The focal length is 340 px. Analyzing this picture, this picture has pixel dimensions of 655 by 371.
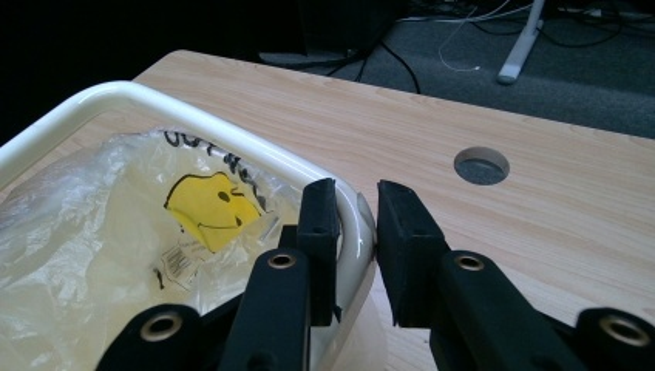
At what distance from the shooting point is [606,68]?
4.281 ft

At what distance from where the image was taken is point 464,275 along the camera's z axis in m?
0.065

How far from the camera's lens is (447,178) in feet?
1.047

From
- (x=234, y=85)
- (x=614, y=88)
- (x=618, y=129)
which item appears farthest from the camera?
(x=614, y=88)

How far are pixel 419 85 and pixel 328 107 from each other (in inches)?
44.78

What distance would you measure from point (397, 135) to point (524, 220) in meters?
0.150

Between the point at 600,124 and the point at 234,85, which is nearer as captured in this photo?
the point at 234,85

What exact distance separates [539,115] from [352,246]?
138.1 cm

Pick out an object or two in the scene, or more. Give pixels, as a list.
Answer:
- clear bag [93, 255]

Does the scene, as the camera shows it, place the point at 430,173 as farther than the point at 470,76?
No

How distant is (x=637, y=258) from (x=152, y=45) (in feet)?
4.103

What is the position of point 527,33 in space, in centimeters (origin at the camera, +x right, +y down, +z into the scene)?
(88.6, -67.1, 147.1)

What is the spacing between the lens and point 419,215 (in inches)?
3.20

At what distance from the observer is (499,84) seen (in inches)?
53.24

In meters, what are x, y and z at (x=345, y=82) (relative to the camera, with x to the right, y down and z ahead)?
(0.024, -0.136, 0.447)

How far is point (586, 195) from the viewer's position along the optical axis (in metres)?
0.284

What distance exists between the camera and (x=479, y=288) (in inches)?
2.40

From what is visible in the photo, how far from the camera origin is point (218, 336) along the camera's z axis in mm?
65
